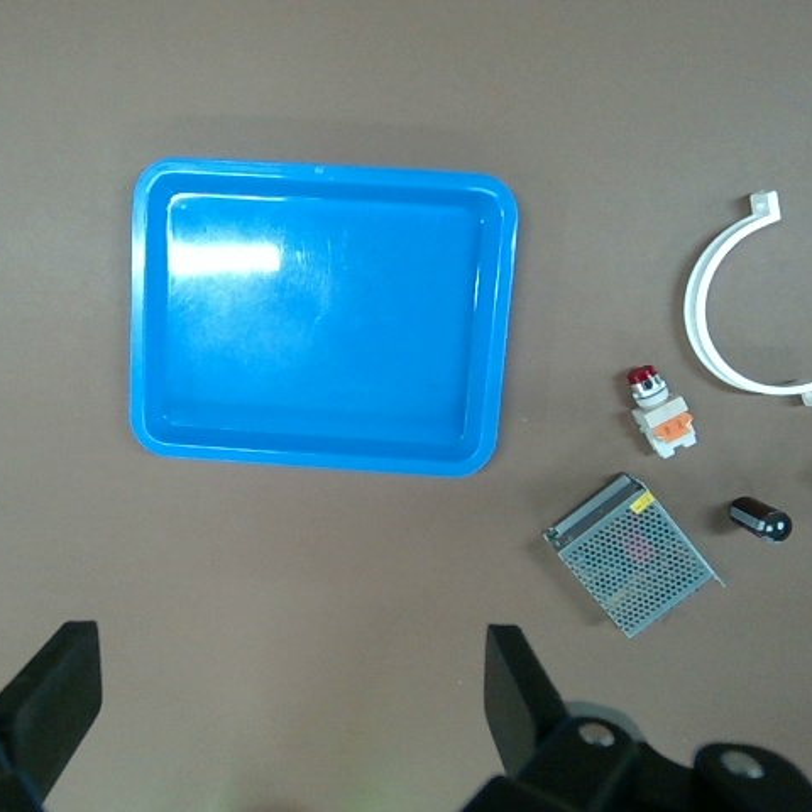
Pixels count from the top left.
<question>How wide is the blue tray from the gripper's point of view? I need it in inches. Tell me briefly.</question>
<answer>It measures about 13.1 inches.</answer>
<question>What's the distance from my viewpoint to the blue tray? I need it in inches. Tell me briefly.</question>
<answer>Roughly 23.8 inches.</answer>
